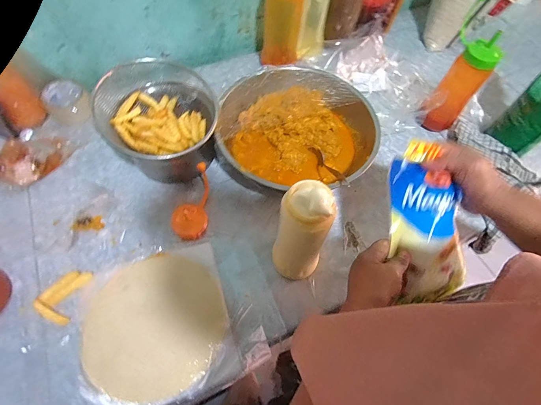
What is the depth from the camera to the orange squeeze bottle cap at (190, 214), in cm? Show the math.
Edge pixels: (198, 163), (197, 239)
Real span across the line of sight: about 13.4 cm
Apparent span = sqrt((198 - 197)^2 + (239 - 163)^2) = 76 px
Focal length: about 290 px
Distance from the camera = focal length * real span / apparent span = 290 * 13.4 / 76 = 51.1 cm
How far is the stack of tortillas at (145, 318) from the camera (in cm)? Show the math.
Edge pixels: (155, 254), (155, 402)
Real span across the line of sight: about 21.4 cm
Apparent span = 402 - 254 = 148 px
Distance from the camera = focal length * real span / apparent span = 290 * 21.4 / 148 = 41.9 cm
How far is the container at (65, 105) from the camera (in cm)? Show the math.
Edge pixels: (41, 98), (90, 98)
Real span across the line of sight: about 10.0 cm
Apparent span = 90 - 41 = 49 px
Distance from the camera = focal length * real span / apparent span = 290 * 10.0 / 49 = 59.2 cm
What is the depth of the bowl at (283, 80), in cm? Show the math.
Edge pixels: (214, 130), (380, 130)
Real span across the line of sight: about 31.6 cm
Apparent span = 380 - 214 = 166 px
Distance from the camera = focal length * real span / apparent span = 290 * 31.6 / 166 = 55.2 cm
